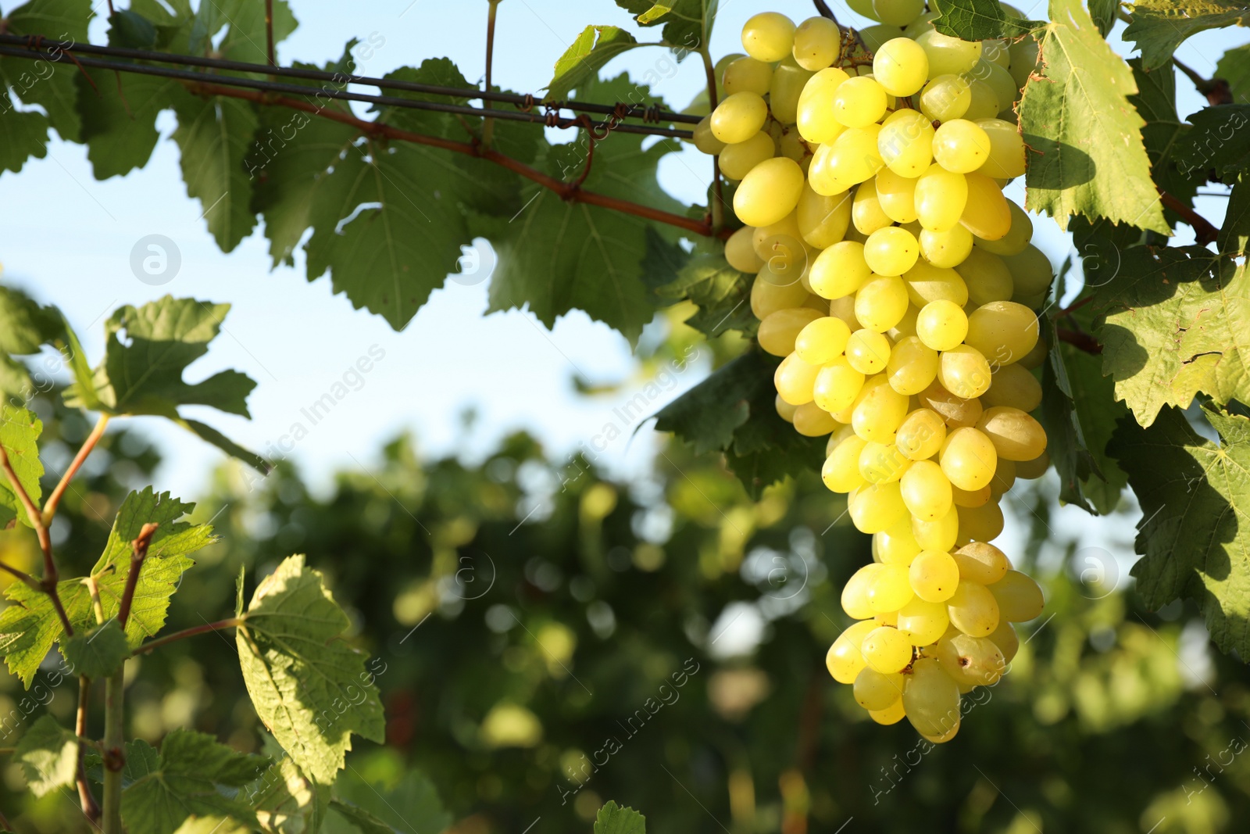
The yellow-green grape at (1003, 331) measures 2.1cm across.
